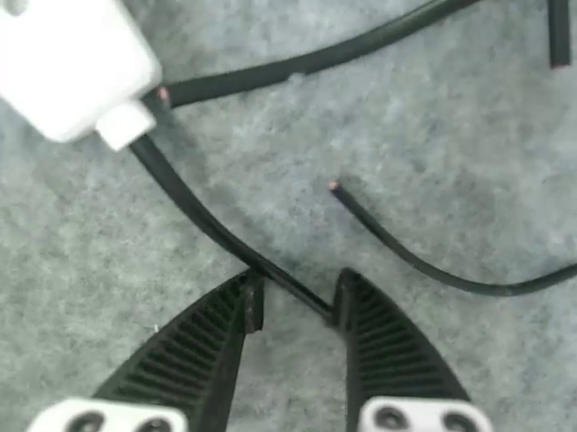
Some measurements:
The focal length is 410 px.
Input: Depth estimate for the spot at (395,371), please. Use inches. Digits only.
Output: 3.4
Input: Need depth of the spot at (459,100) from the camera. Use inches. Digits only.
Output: 4.6
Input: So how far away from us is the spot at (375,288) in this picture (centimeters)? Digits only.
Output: 11.4
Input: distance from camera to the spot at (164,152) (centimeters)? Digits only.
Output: 10.7
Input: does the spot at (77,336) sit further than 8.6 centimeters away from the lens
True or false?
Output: true
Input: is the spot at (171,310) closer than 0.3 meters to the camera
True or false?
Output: true
